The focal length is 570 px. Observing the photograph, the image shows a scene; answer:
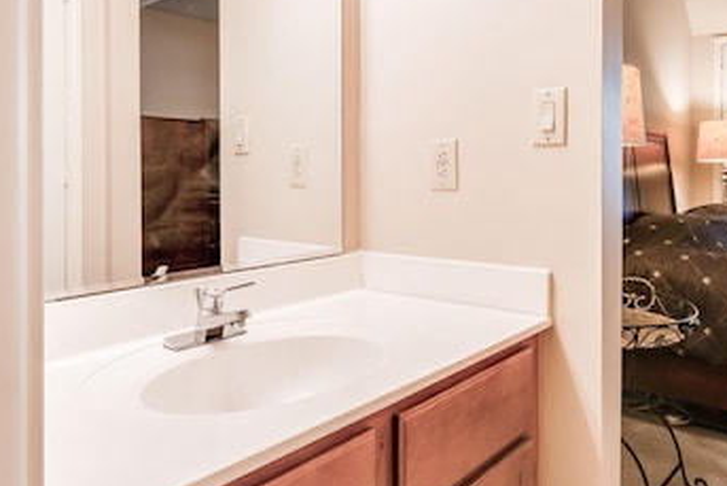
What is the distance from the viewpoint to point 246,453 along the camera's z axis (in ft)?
2.37

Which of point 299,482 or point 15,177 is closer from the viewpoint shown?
point 15,177

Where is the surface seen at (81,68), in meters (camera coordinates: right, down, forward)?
(-0.53, -0.34, 1.11)

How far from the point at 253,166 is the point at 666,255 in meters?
1.96

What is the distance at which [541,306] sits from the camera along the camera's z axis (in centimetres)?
124

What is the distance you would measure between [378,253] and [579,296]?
562mm

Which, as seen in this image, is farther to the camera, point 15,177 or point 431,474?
point 431,474

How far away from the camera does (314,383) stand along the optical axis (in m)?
1.24

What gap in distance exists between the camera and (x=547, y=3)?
3.75 ft

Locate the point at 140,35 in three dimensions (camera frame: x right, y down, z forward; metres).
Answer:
(-0.46, -0.44, 1.19)

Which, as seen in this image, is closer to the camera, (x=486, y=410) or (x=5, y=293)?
(x=5, y=293)

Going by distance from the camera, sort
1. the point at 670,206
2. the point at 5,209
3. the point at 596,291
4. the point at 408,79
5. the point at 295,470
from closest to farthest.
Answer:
the point at 5,209, the point at 295,470, the point at 596,291, the point at 408,79, the point at 670,206

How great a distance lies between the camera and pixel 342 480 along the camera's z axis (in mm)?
842

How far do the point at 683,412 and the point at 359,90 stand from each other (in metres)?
2.15

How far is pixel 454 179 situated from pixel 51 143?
2.75ft

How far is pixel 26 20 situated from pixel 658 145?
390 cm

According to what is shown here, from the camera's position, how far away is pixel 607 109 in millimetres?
1121

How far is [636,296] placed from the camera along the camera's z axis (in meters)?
2.39

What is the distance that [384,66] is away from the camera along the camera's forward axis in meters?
1.47

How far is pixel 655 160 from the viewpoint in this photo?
138 inches

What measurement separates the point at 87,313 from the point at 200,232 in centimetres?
27

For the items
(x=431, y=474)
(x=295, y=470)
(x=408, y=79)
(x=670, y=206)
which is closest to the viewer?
(x=295, y=470)

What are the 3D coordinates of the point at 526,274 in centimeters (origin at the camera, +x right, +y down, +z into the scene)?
(37, 7, 126)
